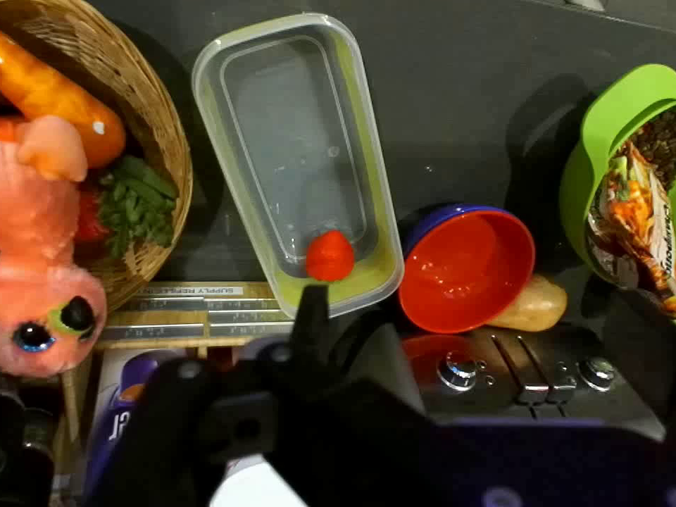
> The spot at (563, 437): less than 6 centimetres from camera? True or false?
false
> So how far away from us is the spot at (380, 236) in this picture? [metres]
0.465 metres
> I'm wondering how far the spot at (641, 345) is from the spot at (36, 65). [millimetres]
351 millimetres
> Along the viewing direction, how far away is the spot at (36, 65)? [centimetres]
32.4 centimetres
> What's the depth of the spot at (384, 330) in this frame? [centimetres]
51.6 centimetres
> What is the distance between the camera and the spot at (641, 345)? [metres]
0.136 metres
